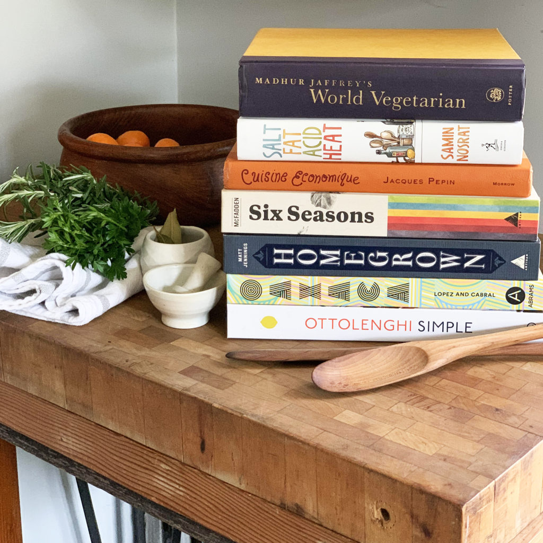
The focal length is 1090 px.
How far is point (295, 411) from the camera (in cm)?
84.2
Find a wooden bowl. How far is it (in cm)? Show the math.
Position in the image: (159, 165)
Endpoints: (58, 133), (221, 168)
Apparent size = √((221 − 58)² + (168 − 133)²) = 167 px
True size ≈ 17.6 cm
Depth = focal length × true size ÷ apparent size = 1090 × 17.6 ÷ 167 = 114.9 cm
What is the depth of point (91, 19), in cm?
138.1
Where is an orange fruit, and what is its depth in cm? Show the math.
Position in the image: (102, 138)
Endpoints: (88, 136), (118, 143)
Apparent size = √((118 − 88)² + (143 − 136)²) = 31 px
True size ≈ 3.3 cm
Depth = focal length × true size ÷ apparent size = 1090 × 3.3 ÷ 31 = 116.0 cm
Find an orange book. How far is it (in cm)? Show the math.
Position in the image: (380, 178)
Endpoints: (226, 174), (530, 180)
Apparent size = √((530 − 226)² + (180 − 174)²) = 304 px
True size ≈ 25.1 cm
Depth = focal length × true size ÷ apparent size = 1090 × 25.1 ÷ 304 = 90.0 cm
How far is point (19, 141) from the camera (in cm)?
134.5
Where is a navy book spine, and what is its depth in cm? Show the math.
Position in the image: (379, 257)
Endpoints: (225, 253), (538, 260)
Apparent size = √((538 − 225)² + (260 − 253)²) = 313 px
True size ≈ 26.4 cm
Depth = focal length × true size ÷ apparent size = 1090 × 26.4 ÷ 313 = 91.9 cm
